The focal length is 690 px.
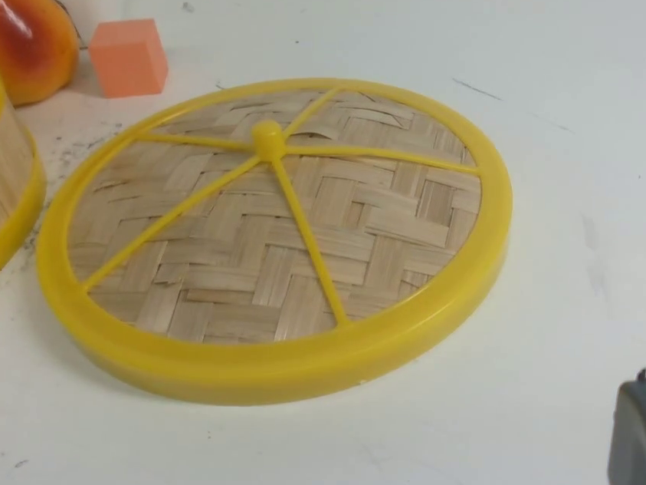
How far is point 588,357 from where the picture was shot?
0.264 metres

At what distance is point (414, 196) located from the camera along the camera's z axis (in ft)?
1.012

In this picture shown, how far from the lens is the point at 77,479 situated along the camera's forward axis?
0.842ft

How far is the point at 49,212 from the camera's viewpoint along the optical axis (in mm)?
346

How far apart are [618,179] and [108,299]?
246mm

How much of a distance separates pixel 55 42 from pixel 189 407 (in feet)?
0.898

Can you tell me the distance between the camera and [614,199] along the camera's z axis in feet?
1.078

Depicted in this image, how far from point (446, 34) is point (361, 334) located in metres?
0.282

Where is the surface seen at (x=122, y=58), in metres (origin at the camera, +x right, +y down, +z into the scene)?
(-0.122, -0.112, 0.440)

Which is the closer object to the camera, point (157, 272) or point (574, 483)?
point (574, 483)

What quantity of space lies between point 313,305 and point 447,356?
0.189 ft

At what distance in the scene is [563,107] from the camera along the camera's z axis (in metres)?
0.391

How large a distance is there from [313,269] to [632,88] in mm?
239

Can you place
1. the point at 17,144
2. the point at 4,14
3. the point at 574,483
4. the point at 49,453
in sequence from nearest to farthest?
1. the point at 574,483
2. the point at 49,453
3. the point at 17,144
4. the point at 4,14

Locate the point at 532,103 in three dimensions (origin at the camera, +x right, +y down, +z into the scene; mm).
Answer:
(122, -81, 398)

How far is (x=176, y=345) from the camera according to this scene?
0.880ft

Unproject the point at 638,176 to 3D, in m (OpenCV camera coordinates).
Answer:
(0.158, -0.033, 0.339)

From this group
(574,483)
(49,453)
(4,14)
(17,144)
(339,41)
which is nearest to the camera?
(574,483)

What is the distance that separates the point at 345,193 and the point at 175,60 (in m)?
0.233

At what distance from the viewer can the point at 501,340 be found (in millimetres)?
276

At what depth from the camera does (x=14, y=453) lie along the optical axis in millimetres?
269

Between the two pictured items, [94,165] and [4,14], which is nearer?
[94,165]

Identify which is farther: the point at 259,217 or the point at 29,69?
the point at 29,69
